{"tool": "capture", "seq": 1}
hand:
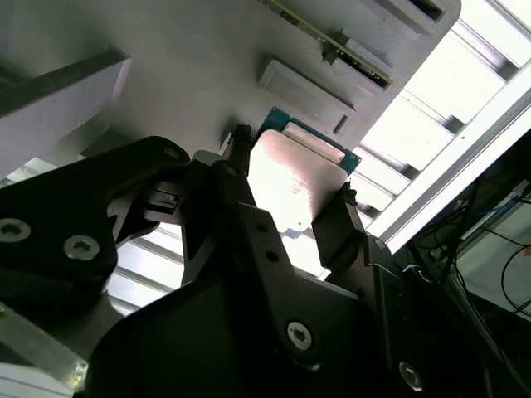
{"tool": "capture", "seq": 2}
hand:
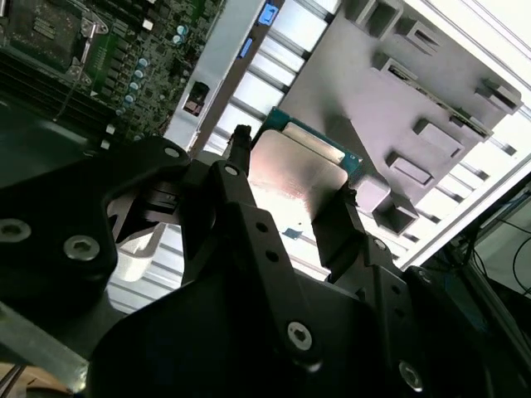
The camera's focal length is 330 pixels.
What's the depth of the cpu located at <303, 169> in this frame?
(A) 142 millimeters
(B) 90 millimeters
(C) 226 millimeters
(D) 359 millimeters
(A)
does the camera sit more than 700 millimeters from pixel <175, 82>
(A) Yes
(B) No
(B)
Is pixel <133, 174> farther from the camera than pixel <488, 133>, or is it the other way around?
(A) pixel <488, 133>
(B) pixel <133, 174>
(A)
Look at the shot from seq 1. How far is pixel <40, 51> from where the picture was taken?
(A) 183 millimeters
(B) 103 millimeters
(A)
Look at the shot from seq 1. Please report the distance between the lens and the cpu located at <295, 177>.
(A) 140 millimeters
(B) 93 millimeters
(A)
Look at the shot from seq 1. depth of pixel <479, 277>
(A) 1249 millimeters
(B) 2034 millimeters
(A)
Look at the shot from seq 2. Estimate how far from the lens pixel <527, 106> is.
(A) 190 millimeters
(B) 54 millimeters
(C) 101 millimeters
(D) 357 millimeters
(D)
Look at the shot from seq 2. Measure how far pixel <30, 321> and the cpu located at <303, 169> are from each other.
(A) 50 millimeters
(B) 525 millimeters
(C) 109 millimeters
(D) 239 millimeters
(C)
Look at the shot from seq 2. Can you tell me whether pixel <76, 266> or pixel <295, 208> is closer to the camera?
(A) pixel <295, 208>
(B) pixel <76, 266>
(B)
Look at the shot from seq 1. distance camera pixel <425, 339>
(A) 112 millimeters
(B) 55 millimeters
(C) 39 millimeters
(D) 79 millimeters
(D)
